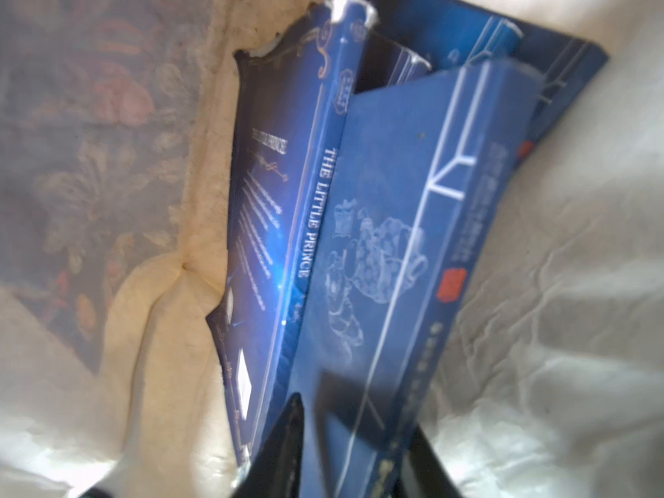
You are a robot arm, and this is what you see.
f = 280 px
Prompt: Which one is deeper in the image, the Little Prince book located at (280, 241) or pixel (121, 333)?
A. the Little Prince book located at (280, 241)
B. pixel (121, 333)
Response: B

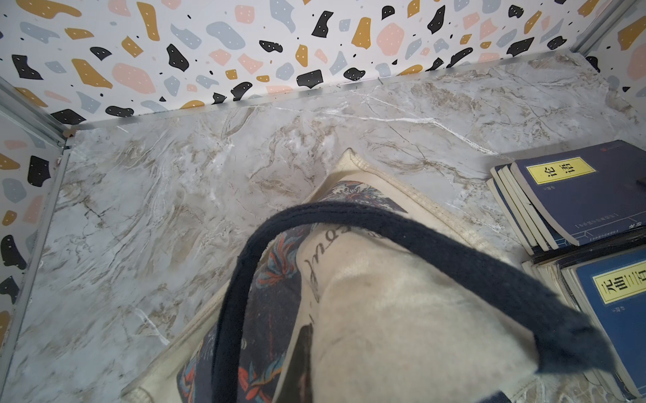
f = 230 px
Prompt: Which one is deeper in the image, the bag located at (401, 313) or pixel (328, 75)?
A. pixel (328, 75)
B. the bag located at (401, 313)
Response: A

